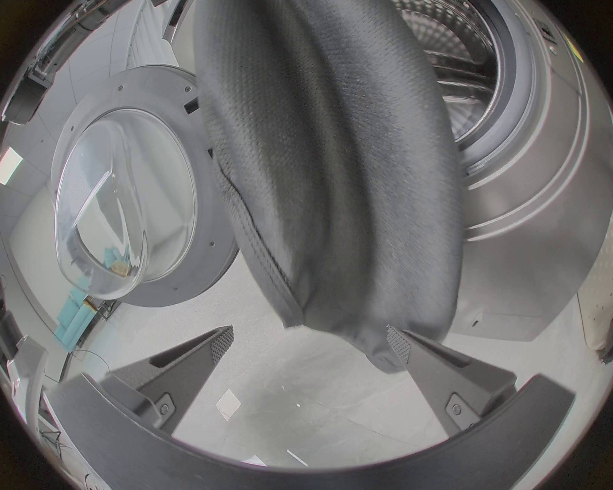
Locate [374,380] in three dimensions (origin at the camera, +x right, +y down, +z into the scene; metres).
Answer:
(0.135, 0.274, 0.261)

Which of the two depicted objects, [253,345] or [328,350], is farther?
[253,345]

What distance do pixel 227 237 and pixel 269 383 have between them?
36.0 cm

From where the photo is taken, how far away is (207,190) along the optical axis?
8.81 inches

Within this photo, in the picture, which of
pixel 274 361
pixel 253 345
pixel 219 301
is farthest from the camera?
pixel 219 301

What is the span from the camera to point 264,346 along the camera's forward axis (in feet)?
1.378

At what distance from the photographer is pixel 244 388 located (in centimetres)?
33.0

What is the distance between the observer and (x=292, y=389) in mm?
302

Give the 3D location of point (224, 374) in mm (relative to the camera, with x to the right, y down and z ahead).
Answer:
(-240, 380, 376)

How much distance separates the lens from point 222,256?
0.277m

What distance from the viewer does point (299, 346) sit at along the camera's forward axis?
38.6 centimetres

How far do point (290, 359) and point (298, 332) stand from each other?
7.8 centimetres

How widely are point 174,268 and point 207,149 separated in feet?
0.708

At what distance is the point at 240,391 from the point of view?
1.059ft

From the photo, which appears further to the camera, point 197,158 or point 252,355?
point 252,355

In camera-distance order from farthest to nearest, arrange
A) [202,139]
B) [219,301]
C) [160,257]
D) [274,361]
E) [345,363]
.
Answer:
[219,301] > [274,361] > [345,363] > [160,257] > [202,139]

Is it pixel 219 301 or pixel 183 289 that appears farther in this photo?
pixel 219 301

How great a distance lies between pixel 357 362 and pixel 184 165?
487mm

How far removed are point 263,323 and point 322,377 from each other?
25.6cm

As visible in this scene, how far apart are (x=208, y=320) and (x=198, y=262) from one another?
1.558ft

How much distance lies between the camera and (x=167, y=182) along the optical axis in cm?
19.9

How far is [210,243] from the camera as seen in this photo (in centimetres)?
26.0

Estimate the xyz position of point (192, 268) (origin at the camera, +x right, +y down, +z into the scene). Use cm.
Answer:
(-21.0, 4.5, 26.6)
